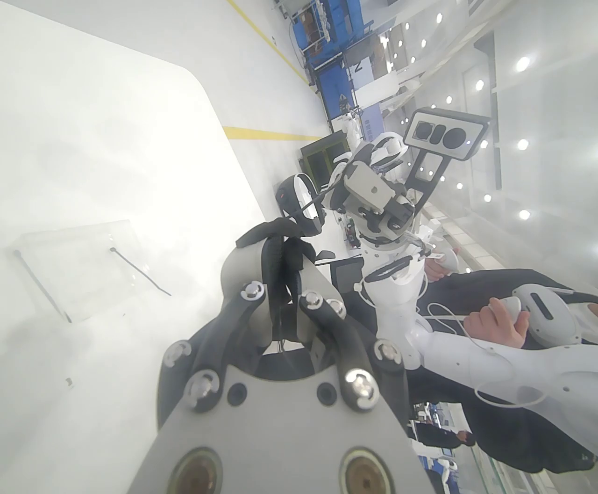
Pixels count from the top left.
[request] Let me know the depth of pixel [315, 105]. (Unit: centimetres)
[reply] 510.1 cm
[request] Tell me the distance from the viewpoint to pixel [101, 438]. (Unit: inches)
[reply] 8.9 in
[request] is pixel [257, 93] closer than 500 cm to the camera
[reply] yep
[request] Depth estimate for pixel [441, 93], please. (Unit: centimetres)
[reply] 567.6 cm
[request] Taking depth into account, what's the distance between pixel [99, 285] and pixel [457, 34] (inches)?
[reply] 296.6 in
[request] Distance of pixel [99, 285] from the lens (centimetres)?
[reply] 25.6 cm
